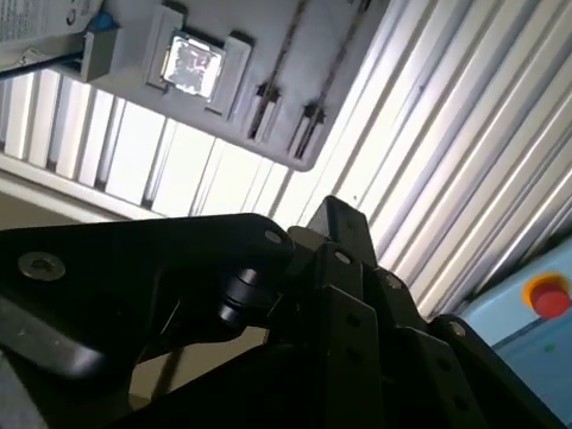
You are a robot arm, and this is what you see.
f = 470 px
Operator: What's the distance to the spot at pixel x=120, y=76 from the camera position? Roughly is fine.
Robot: Approximately 35 centimetres
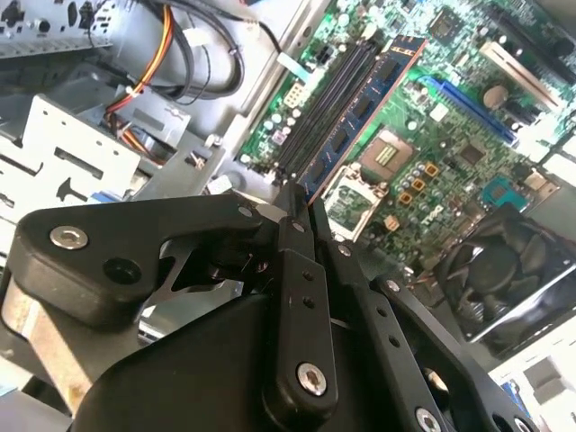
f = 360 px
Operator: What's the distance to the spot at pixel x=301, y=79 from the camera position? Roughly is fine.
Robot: Approximately 30 centimetres
